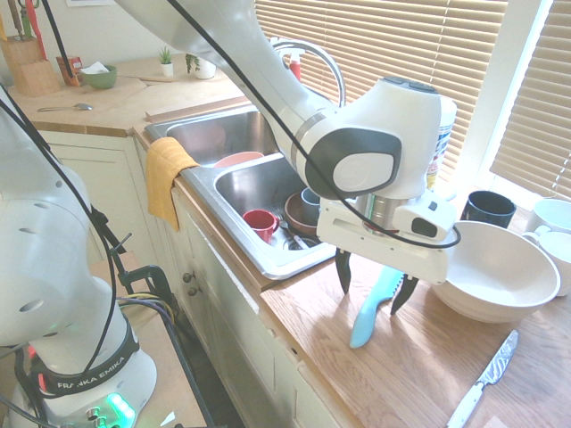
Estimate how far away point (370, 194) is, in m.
0.445
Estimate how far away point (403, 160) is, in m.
0.402
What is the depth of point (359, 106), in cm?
38.2
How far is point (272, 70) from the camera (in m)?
0.416
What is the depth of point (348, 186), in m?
0.383
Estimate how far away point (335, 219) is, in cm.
53.0
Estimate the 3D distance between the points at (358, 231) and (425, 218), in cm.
10.8
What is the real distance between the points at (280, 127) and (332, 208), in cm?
14.4
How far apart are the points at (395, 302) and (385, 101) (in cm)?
30.9
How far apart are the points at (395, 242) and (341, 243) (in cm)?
8.6
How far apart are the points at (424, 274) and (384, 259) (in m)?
0.055
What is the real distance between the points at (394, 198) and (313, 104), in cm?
15.0
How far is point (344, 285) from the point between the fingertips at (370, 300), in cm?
4.8
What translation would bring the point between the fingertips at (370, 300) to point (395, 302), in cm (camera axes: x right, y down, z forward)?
2.8, -0.6, -4.3
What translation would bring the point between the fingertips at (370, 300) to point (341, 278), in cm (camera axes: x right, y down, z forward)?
-4.8, -3.5, 0.1
